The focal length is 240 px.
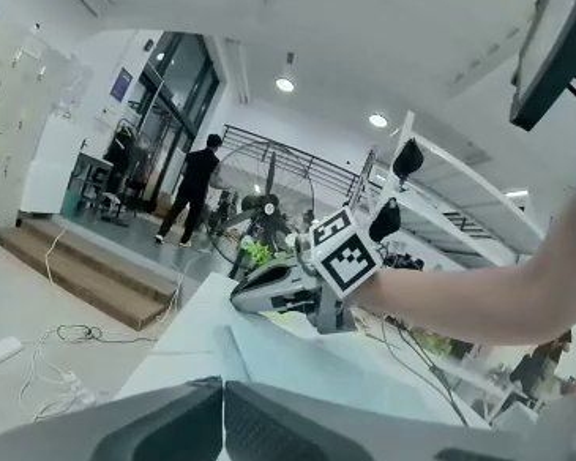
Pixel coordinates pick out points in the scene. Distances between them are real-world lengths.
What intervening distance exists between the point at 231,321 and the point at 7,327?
132.4 centimetres

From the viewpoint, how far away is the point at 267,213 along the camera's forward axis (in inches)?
56.03

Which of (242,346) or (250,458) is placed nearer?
(250,458)

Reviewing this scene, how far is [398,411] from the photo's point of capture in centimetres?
30.4

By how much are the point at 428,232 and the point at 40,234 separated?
10.861 ft

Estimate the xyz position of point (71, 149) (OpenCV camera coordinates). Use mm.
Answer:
(-2186, -977, 1832)

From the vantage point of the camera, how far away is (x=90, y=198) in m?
2.716

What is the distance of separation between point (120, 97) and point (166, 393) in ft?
13.329

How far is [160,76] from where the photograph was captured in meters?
3.798

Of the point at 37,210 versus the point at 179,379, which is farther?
the point at 37,210

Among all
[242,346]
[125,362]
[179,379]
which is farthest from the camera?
[125,362]

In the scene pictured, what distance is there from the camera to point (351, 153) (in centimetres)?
750.8

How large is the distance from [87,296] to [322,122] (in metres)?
7.742

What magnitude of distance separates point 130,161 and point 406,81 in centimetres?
549.5

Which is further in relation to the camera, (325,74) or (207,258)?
(325,74)

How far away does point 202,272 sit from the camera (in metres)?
2.340

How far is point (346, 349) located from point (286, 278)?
291mm

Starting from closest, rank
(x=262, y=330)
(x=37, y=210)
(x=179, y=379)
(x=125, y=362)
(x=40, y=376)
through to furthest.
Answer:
(x=179, y=379)
(x=262, y=330)
(x=40, y=376)
(x=125, y=362)
(x=37, y=210)

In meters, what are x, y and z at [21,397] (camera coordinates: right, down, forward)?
(-0.957, 0.607, 0.385)

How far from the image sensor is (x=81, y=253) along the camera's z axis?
4.931ft

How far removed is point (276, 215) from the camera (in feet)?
4.864

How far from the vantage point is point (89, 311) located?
1132 mm

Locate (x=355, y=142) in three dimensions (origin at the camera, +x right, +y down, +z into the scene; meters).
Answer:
(2.141, -2.698, 7.508)
